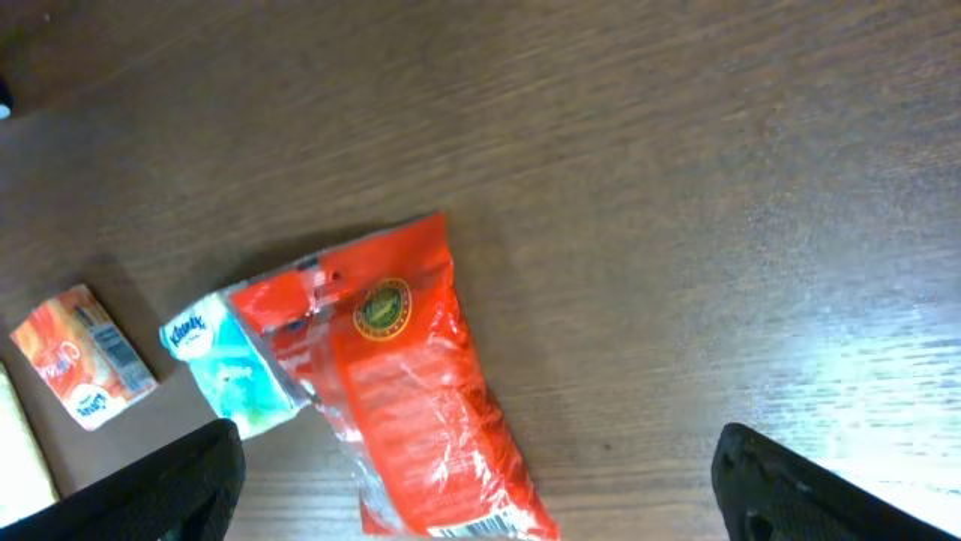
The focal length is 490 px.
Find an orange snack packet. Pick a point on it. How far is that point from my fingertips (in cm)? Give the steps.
Where the fingertips would meet: at (475, 447), depth ≈ 9.5 cm
Orange snack packet: at (75, 346), depth ≈ 27.9 cm
Ahead = object depth − fingertip depth = 27.9 − 9.5 = 18.4 cm
Right of the fingertips ≈ -23.2 cm
Down from the fingertips ≈ 1.0 cm
Total distance = √(ahead² + right² + down²) = √(18.4² + (-23.2)² + 1.0²) = 29.6 cm
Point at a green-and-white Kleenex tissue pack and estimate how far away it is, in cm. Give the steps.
Position in the image: (251, 392)
Edge pixels: (184, 311), (277, 424)
Apparent span = √((277 − 184)² + (424 − 311)²) = 146 px
Real span ≈ 7.3 cm
Depth = focal length × real span / apparent span = 490 × 7.3 / 146 = 24.5 cm
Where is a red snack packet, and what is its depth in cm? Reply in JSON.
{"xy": [355, 314], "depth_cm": 21.6}
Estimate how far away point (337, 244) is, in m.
0.240
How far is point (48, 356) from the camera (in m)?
0.284
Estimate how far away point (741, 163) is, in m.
0.183
